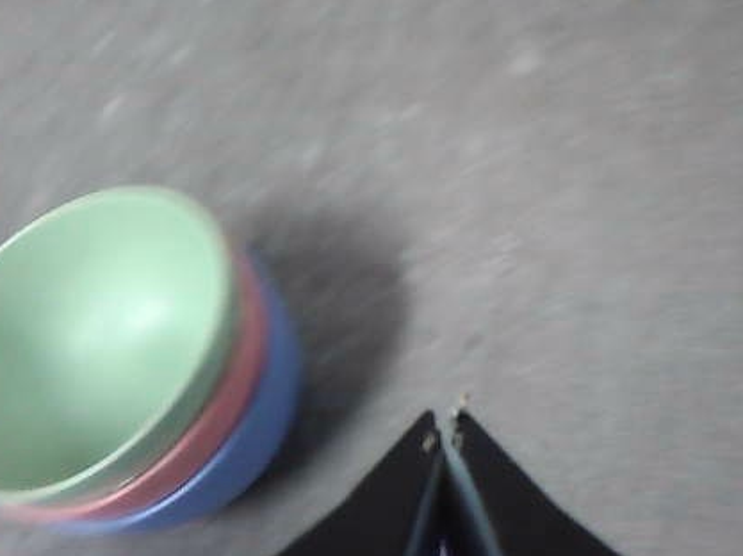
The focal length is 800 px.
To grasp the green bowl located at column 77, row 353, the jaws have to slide left.
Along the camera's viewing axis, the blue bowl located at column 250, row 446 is 0.335 metres out.
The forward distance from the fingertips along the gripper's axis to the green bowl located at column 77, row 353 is 0.245 metres.
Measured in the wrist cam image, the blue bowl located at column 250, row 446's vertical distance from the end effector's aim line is 0.115 metres down.
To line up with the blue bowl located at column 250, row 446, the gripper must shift left.
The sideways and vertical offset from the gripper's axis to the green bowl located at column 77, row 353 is 0.182 metres left and 0.109 metres down.
